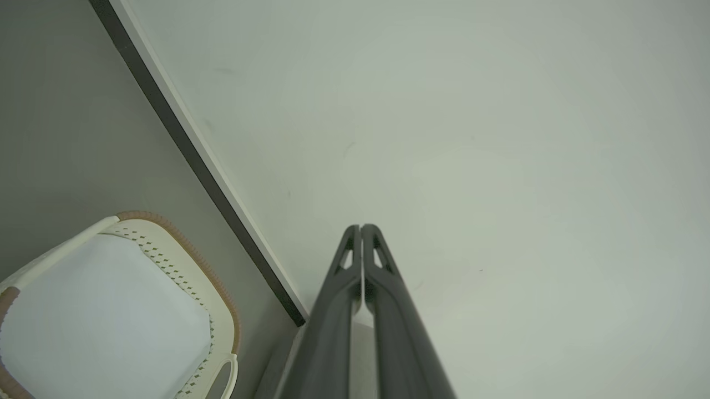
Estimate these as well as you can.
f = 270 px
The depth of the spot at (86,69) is 44.0cm.
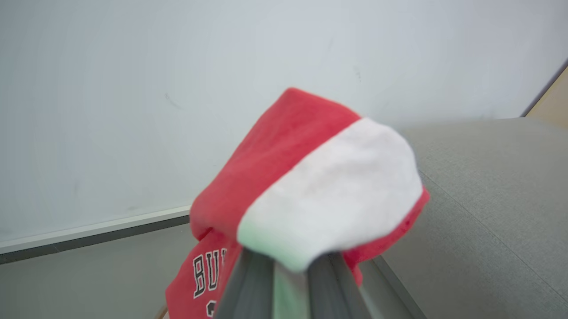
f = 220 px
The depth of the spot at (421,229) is 42.8cm.
